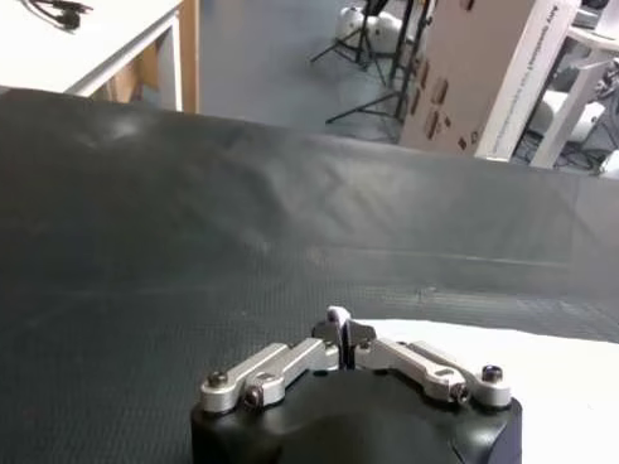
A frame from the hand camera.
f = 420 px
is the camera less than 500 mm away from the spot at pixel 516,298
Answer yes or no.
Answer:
yes
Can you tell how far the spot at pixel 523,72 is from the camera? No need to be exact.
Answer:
1017 mm
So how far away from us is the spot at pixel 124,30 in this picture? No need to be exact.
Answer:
573 mm
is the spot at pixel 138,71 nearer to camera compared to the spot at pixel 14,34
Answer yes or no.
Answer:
no
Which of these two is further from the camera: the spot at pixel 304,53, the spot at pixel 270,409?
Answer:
the spot at pixel 304,53
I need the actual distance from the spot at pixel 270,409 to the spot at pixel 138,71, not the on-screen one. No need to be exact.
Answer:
2179 mm
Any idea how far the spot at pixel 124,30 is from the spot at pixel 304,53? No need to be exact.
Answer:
2853 mm
